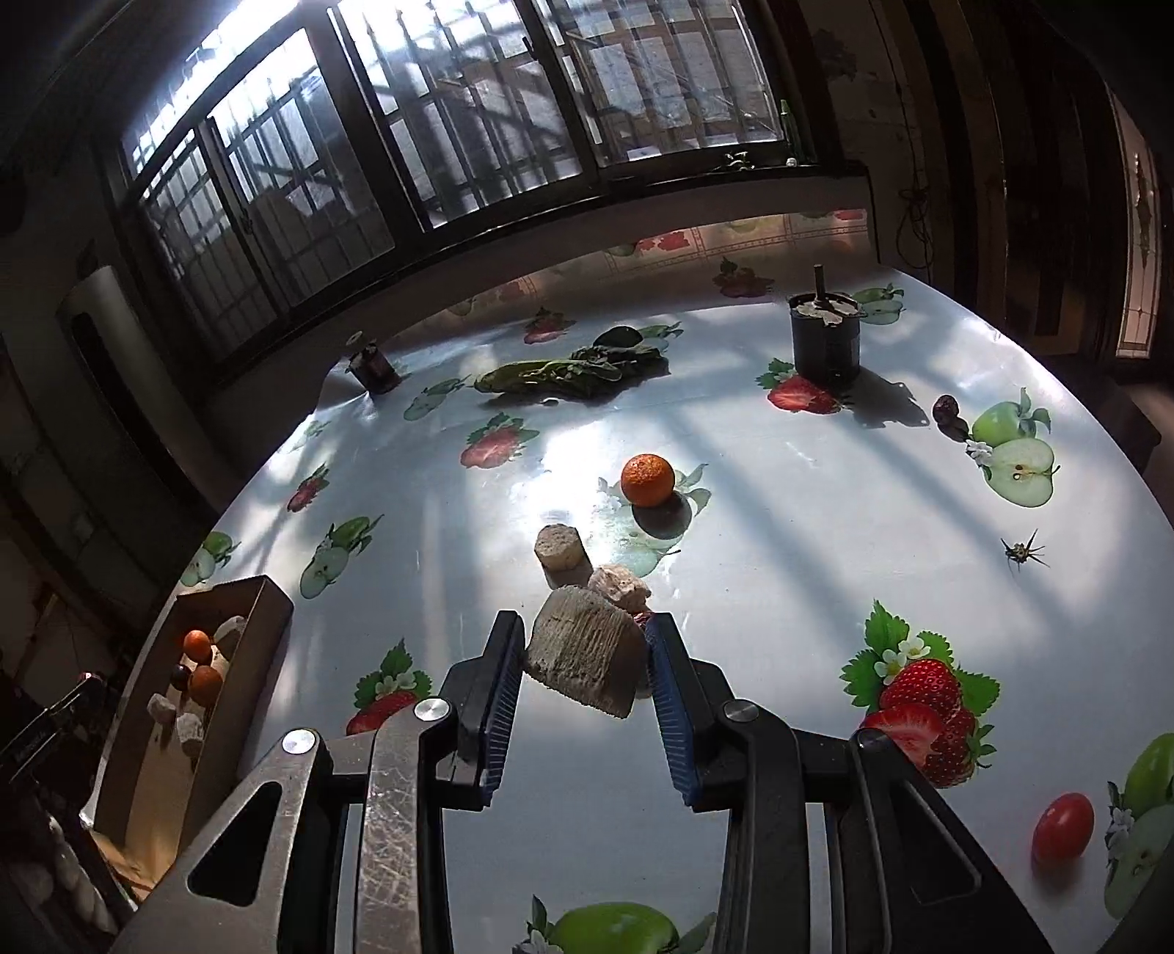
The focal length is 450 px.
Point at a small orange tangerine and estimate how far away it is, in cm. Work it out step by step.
Position in the image: (646, 478)
Edges: (621, 480), (674, 480)
Size in pixels = 674 - 621 = 53 px
Physical size ≈ 3.2 cm
Depth = focal length · physical size / size in pixels = 450 · 3.2 / 53 = 27.2 cm
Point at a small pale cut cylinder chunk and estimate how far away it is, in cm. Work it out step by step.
Position in the image: (585, 650)
Edges: (533, 627), (644, 669)
Size in pixels = √((644 - 533)² + (669 - 627)²) = 119 px
Physical size ≈ 3.1 cm
Depth = focal length · physical size / size in pixels = 450 · 3.1 / 119 = 11.7 cm
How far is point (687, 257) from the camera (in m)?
0.51
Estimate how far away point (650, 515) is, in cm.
26.9
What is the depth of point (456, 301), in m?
1.21
